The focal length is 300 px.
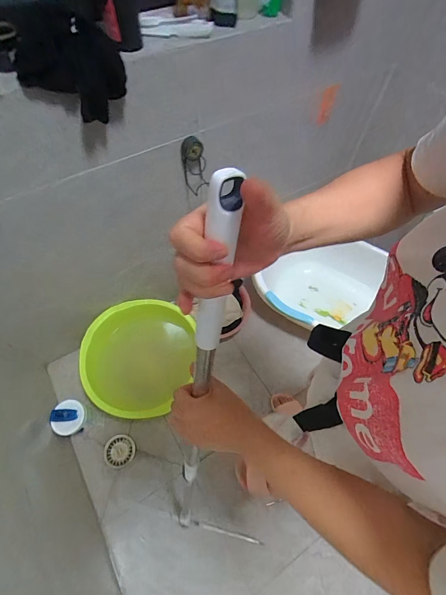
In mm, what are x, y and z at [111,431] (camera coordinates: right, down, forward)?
(-420, 508, 1143)

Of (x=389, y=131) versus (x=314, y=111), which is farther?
(x=389, y=131)

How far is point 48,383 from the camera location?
120.1 cm

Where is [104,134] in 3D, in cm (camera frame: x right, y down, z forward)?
(-25.3, -34.9, 64.6)

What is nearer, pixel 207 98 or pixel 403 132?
pixel 207 98

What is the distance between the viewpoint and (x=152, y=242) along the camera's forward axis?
99.1 cm

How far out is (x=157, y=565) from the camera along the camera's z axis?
0.94 meters

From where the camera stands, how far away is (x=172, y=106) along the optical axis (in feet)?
2.43

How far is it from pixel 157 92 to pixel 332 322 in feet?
3.56

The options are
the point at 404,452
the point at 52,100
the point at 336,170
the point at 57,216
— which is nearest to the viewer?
the point at 404,452

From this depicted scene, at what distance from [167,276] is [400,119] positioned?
1.09 m

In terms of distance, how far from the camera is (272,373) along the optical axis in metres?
1.25

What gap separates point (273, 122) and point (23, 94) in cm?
69.3

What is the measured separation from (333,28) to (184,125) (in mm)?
525

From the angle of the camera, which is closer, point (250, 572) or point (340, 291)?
point (250, 572)

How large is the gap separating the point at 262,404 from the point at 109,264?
782 mm

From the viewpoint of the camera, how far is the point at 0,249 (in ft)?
2.46

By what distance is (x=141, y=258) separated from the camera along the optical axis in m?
1.04

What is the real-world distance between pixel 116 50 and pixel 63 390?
1162 millimetres

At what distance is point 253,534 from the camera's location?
3.165ft

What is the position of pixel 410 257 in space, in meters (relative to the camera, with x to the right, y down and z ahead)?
(0.164, -0.035, 0.264)

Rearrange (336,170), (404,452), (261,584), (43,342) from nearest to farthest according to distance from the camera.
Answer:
(404,452) < (261,584) < (43,342) < (336,170)

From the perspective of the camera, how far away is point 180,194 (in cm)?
91.0
